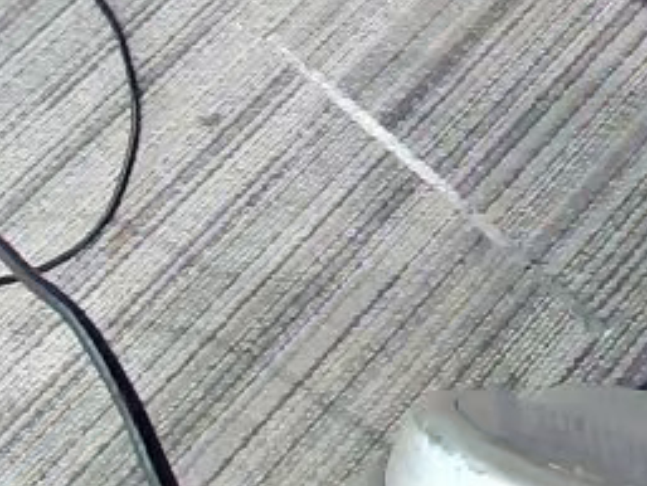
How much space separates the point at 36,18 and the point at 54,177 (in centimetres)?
12.2

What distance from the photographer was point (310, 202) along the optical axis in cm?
50.3

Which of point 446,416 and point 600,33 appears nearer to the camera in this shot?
point 446,416

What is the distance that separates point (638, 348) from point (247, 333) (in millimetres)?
237

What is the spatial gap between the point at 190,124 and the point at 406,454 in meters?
0.389

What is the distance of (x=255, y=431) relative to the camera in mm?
490

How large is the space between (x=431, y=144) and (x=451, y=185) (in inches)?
1.20

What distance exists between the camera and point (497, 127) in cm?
47.5

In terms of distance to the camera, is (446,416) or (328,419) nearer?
(446,416)

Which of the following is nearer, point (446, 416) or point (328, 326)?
point (446, 416)

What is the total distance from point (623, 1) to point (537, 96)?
0.294ft

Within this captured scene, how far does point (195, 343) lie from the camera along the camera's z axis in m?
0.510

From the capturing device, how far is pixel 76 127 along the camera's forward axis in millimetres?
562

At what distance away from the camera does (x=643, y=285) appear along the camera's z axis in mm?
434

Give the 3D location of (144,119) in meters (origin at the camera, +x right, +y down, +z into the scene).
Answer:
(-0.119, -0.086, 0.548)

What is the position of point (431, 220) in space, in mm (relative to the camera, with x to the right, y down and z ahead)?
(67, -14, 477)

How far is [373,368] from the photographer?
47.4 centimetres

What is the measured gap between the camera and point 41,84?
1.890ft

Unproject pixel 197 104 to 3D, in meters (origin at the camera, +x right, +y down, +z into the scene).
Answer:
(-0.084, -0.095, 0.539)

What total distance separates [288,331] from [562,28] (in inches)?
10.31

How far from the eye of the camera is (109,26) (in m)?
0.570
